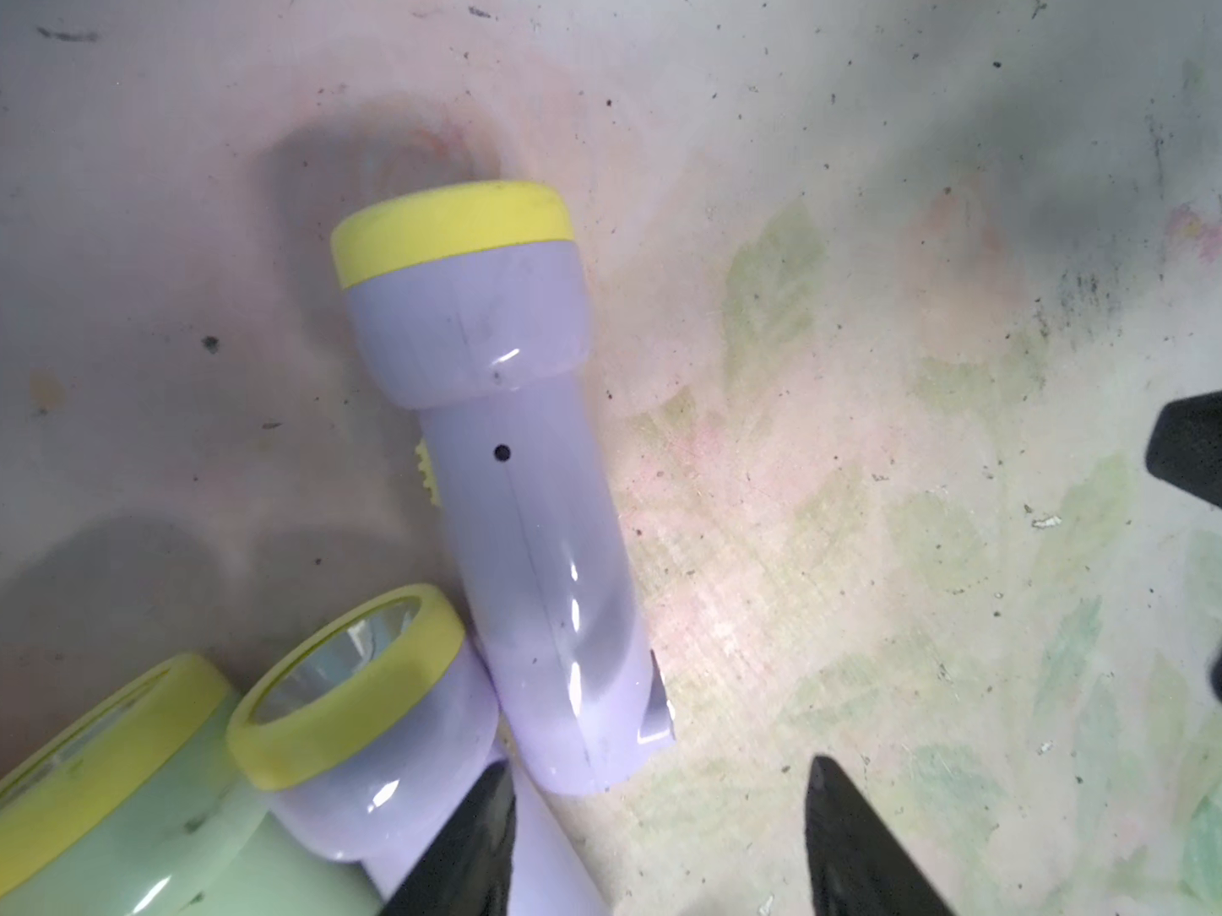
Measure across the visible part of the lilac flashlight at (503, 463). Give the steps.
Physical span ≈ 11.7 cm
Opposite edges: (440, 188), (580, 795)
Span in the image = sqrt((580 - 440)^2 + (795 - 188)^2) = 623 px
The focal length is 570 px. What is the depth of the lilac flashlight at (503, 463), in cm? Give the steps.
Depth = focal length * physical span / span in the image = 570 * 11.7 / 623 = 10.7 cm
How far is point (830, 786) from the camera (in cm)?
8.4
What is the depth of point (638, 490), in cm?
15.3
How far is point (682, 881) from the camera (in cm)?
17.3
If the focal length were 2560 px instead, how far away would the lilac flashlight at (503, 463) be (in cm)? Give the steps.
Depth = focal length * physical span / span in the image = 2560 * 11.7 / 623 = 48.1 cm
